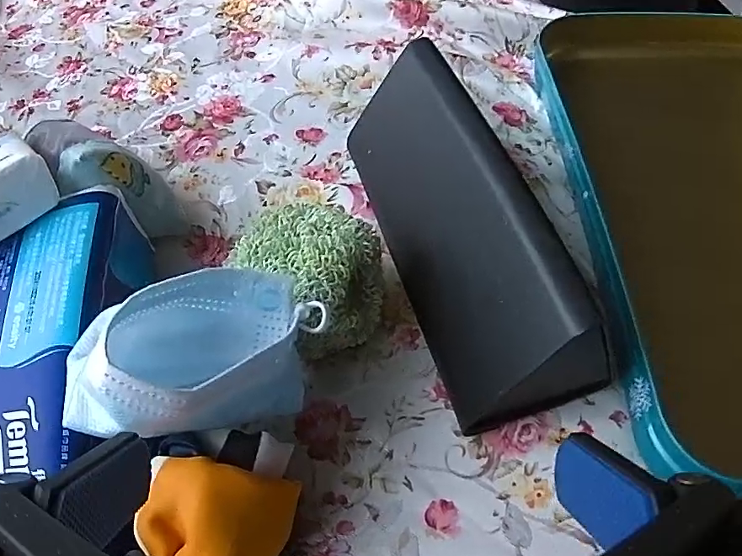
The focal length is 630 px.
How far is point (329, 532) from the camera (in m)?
0.215
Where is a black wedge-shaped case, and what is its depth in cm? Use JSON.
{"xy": [474, 241], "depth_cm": 22.1}
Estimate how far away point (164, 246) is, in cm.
29.8
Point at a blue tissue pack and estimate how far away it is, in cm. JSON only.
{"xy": [11, 324], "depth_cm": 21.5}
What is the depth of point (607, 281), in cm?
24.5
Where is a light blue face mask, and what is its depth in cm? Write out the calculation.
Position in the image: (191, 353)
Edge pixels: (186, 274), (186, 432)
Size in the image = 432 - 274 = 158 px
Real size ~ 4.8 cm
Distance from the camera = focal length * real size / size in the image = 630 * 4.8 / 158 = 19.1 cm
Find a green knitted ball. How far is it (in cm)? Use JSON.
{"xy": [317, 273], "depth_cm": 21.7}
